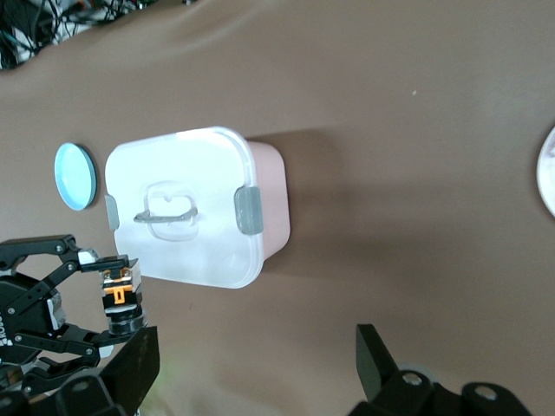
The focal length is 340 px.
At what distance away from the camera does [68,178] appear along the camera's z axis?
94.3 cm

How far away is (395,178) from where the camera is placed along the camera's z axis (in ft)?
1.645

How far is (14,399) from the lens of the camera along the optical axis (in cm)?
9.7

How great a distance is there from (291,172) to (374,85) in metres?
0.192

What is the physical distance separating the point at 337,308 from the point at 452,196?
0.875 feet

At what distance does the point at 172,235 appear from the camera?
1.802 feet

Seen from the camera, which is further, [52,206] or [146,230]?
[52,206]

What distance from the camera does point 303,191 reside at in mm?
582

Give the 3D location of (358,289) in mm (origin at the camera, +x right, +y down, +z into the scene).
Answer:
(132, 135, 560)

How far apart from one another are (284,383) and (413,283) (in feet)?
1.143

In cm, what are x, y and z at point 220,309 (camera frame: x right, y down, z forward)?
(-12.9, 22.1, 73.5)

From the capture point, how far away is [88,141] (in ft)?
2.922

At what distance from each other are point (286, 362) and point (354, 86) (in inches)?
20.74

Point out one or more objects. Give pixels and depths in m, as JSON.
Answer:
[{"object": "orange switch", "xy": [119, 296], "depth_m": 0.350}]

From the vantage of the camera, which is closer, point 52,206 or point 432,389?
point 432,389

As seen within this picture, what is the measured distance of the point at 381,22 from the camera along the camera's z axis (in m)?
0.475

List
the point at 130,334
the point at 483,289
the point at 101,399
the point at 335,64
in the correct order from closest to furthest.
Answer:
the point at 101,399 → the point at 130,334 → the point at 483,289 → the point at 335,64

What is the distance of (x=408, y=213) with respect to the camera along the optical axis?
50.0cm
